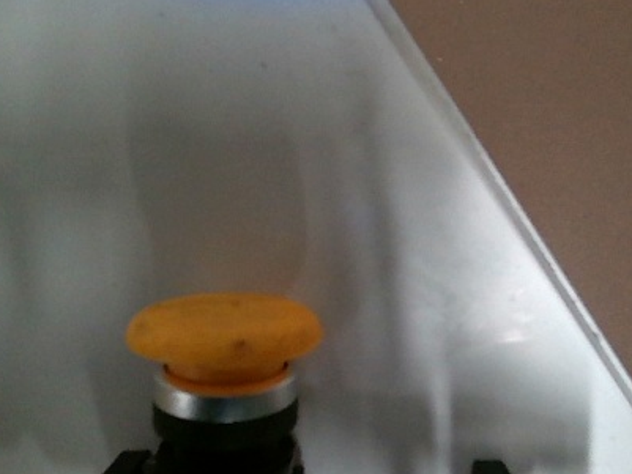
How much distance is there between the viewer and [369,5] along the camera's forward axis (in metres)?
0.137

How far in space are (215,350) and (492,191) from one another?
2.76 inches

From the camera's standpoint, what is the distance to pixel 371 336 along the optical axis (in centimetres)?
14.3

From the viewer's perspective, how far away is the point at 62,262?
0.151 metres

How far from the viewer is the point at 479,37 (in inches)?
12.90

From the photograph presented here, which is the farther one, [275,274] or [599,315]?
[599,315]

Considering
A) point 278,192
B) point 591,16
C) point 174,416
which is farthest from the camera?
point 591,16

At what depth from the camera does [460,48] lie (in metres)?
0.330

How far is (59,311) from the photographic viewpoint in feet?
0.499

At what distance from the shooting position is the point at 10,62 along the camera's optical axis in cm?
14.8

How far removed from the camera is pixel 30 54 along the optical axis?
14.7 centimetres

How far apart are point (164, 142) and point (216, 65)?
0.071 feet

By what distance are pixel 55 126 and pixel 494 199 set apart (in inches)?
4.08

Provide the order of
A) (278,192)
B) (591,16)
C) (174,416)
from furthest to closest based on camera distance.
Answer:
(591,16), (278,192), (174,416)

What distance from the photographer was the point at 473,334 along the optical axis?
0.459 feet

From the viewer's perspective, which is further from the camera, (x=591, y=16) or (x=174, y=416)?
(x=591, y=16)

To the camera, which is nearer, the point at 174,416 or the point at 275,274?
the point at 174,416

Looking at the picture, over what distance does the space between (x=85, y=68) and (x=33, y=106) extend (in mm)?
16

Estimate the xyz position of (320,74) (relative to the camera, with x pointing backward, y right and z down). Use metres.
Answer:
(-0.139, 0.001, -0.037)

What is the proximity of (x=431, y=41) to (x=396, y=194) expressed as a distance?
8.61 inches

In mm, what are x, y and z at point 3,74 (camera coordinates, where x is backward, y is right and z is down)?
(-148, -73, -38)

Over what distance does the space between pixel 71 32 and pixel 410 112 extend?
3.16 inches

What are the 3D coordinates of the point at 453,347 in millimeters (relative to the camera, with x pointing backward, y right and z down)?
(-141, 32, 26)
